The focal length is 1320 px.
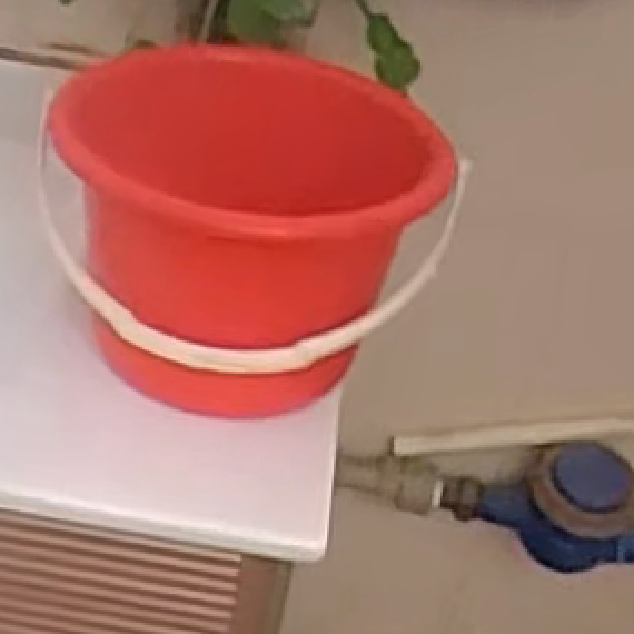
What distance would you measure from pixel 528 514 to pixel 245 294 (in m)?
0.56

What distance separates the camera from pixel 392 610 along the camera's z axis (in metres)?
1.21

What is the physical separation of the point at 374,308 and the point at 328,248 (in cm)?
4.9

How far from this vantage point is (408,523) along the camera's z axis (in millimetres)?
1123

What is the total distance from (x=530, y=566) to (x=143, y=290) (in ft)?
2.11

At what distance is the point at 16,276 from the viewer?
3.090ft

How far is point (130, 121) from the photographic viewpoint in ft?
2.27

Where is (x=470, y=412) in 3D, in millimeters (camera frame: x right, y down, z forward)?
(128, 81, 1121)

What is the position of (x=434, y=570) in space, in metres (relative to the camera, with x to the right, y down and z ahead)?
(0.103, 0.224, 1.170)

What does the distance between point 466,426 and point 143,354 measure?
0.53 metres

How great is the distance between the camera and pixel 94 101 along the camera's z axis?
0.69 m

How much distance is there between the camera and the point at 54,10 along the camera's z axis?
0.90 metres

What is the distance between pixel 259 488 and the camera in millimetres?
680

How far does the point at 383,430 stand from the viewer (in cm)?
112.9

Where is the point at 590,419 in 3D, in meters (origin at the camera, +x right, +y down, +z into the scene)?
(0.225, 0.085, 1.115)

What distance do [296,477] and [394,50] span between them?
288mm

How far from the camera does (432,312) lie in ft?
3.63

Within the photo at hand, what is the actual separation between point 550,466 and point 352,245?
1.869ft
